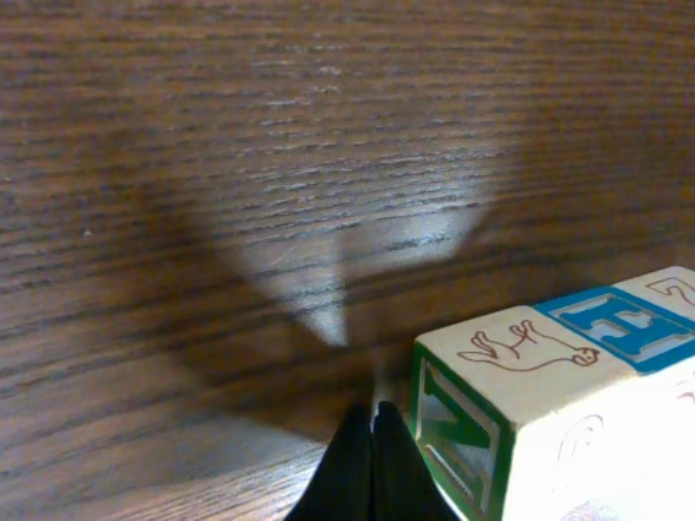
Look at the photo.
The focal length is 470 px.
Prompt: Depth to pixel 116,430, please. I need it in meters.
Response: Around 0.075 meters.

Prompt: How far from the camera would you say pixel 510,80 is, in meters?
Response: 0.084 meters.

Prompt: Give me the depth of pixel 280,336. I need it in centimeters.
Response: I'd say 8.2 centimeters.

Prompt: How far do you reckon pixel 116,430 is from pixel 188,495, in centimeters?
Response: Roughly 2.0 centimeters.

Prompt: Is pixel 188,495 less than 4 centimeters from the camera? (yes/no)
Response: No.

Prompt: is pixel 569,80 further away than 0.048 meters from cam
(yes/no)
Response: Yes.

